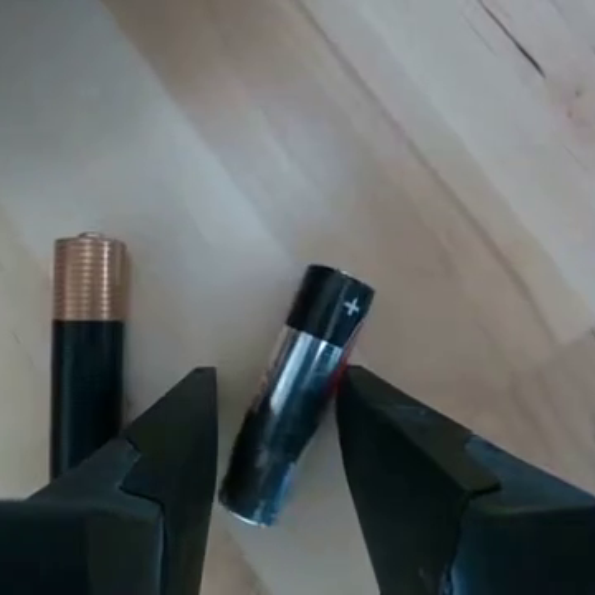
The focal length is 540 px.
<question>Going by the picture, should the dark copper-capped battery at pixel (x=90, y=357) be shifted right or left to make it more off-centre?</question>
<answer>left</answer>
<question>After rotating the frame by 180°, which direction from the dark copper-capped battery at pixel (x=90, y=357), left or right, would you look to find the silver-and-black battery at pixel (x=304, y=337)?</question>
<answer>left</answer>
